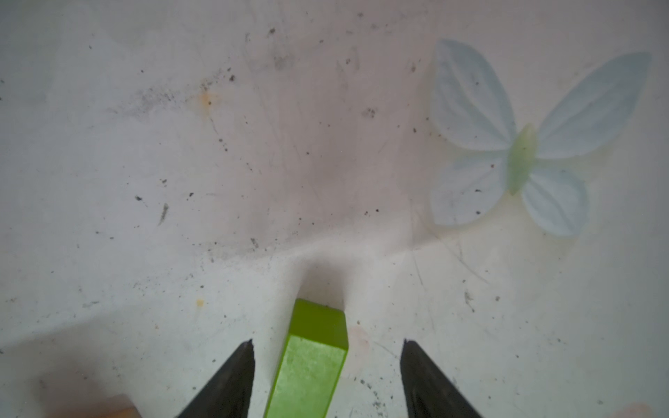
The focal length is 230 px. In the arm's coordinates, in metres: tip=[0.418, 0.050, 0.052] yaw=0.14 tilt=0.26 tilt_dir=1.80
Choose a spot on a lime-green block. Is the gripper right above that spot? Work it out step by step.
Lime-green block: pixel (317, 340)
Spot straight below the gripper: (326, 318)
Offset right in the image: about -0.005 m
Offset up in the image: about -0.004 m
Image right, in the arm's axes = (cos(yaw), sin(yaw)) = (cos(0.14), sin(0.14)) = (0.990, 0.140)
Image up, in the arm's axes = (-sin(yaw), cos(yaw)) = (-0.140, 0.990)
Move = offset right * image right + offset up * image up = -0.005 * (0.990, 0.140) + (-0.004) * (-0.140, 0.990) = (-0.004, -0.005) m
Target = tip + move = (0.418, 0.050) + (-0.004, -0.005) = (0.414, 0.045) m
Distance to move = sqrt((-0.004)^2 + (-0.005)^2) = 0.006 m
Lined up (within 0.02 m)? 0.006 < 0.02, so yes
